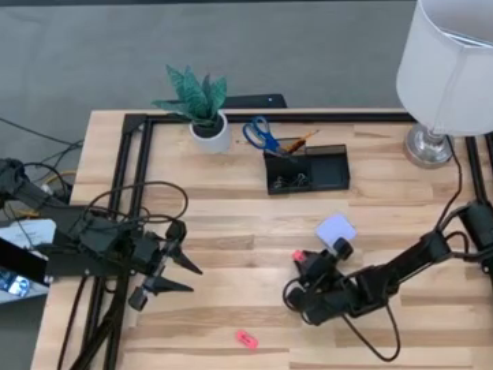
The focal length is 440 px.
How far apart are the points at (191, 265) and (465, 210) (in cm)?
52.2
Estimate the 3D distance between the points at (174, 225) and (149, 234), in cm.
7.1
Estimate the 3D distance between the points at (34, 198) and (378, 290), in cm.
69.8
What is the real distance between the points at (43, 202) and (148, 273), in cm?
25.7
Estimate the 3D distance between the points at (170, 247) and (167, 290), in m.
0.082
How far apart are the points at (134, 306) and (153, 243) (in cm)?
11.8
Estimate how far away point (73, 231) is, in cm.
84.3
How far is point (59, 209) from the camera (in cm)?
86.2
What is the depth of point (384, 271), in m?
0.810
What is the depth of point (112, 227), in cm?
78.0
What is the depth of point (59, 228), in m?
0.845
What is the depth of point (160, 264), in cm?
85.9
